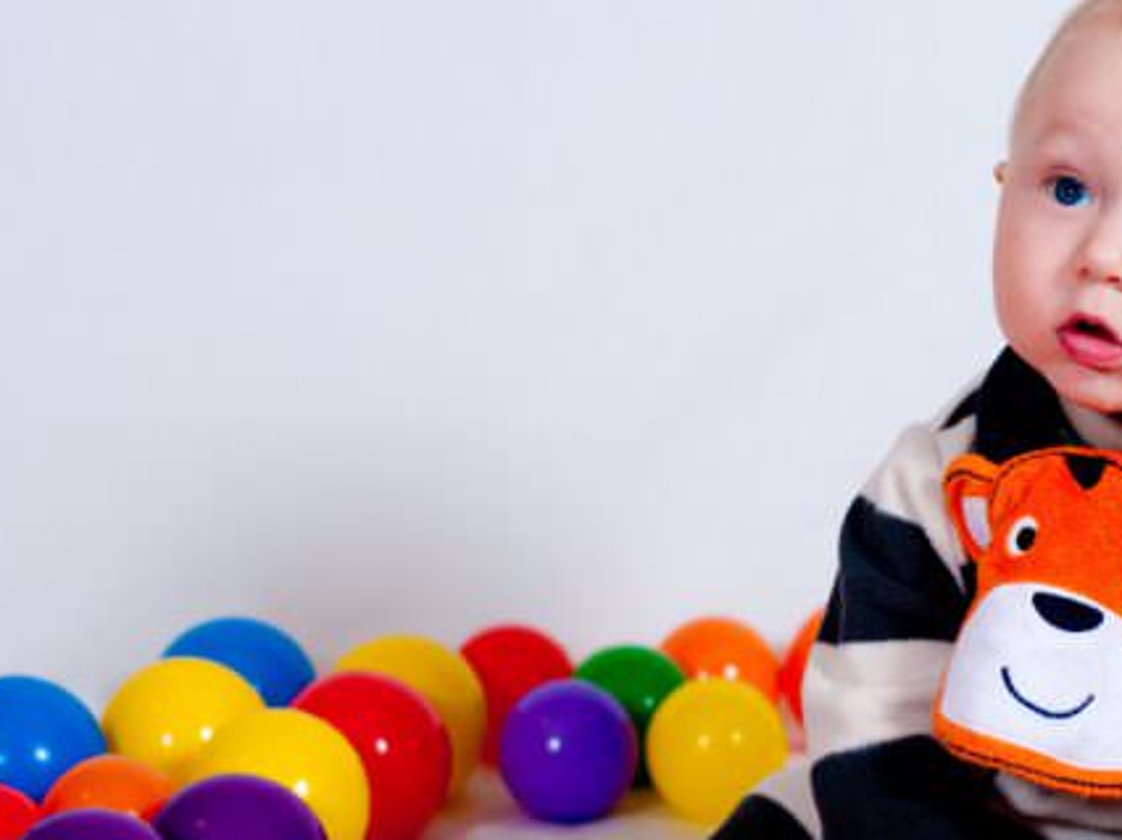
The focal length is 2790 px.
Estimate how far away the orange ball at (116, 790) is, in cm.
237.9
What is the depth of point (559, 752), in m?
2.75
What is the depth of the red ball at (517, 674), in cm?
303.7
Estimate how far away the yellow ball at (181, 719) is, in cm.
263.5
